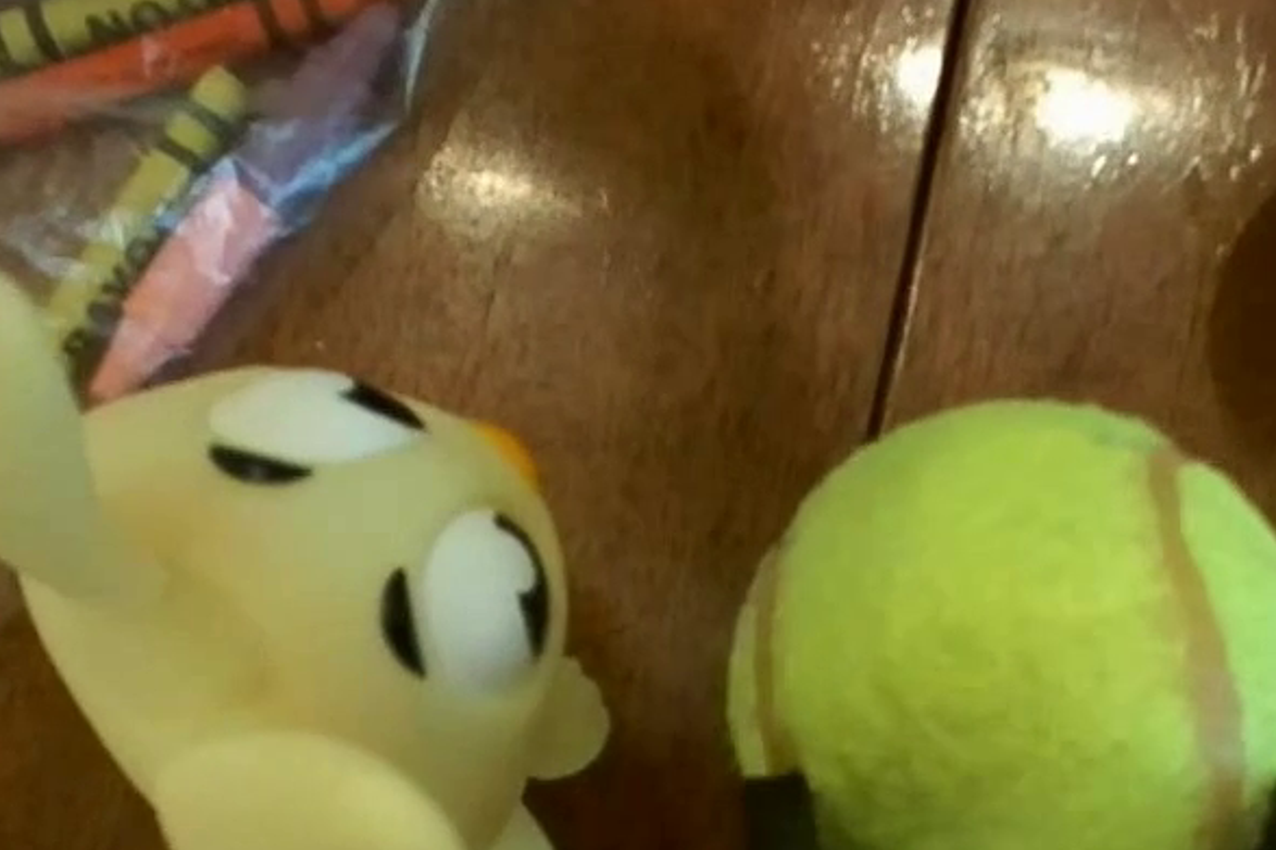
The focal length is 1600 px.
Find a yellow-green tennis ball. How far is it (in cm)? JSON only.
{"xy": [1029, 685], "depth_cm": 14.6}
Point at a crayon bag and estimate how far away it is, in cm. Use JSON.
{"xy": [72, 114], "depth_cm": 23.1}
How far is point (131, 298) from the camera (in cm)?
22.9
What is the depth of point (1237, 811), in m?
0.15
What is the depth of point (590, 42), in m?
0.24
